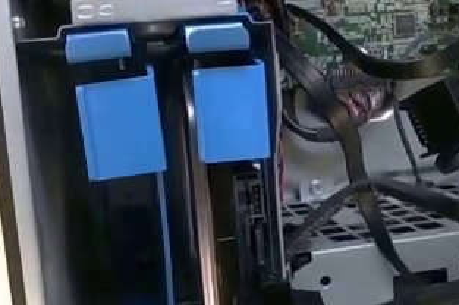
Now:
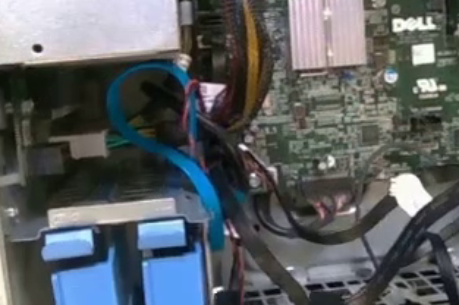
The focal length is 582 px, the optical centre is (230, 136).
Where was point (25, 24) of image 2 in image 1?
out of view
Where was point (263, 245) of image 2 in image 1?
[324, 89]
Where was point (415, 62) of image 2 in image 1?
out of view
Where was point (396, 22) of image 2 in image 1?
out of view
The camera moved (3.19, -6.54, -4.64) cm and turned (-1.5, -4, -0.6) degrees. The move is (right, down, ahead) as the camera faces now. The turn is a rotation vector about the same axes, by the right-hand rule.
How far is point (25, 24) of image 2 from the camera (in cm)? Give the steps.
Match in image 1: out of view, so can't triangulate
Estimated depth ≈ 18.3 cm
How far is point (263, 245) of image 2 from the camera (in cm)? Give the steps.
Match in image 1: (324, 89)
Lens distortion: small
Without the rotation = (324, 89) rotated by (1.5, 4, 0.6) degrees = (367, 74)
Disparity in y = 74 − 245 = -171 px
Pixels from centre = 74 − 136 = -62 px
Depth = (focal length × move down − pixels from centre × move ahead) ÷ disparity = (582 × (-6.54) − (-62) × (-4.64)) ÷ (-171) = (-3806.28 − 287.68) ÷ (-171) = -4093.96 ÷ (-171) = 23.9 cm
